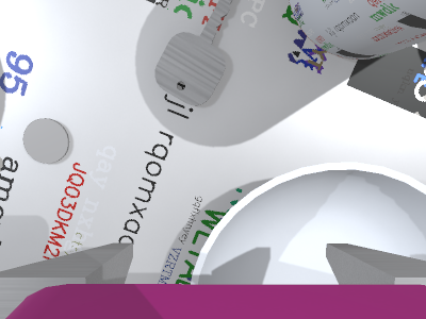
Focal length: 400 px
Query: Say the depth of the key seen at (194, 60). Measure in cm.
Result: 18.0 cm
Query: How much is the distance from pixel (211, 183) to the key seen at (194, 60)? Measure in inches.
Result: 2.2 in
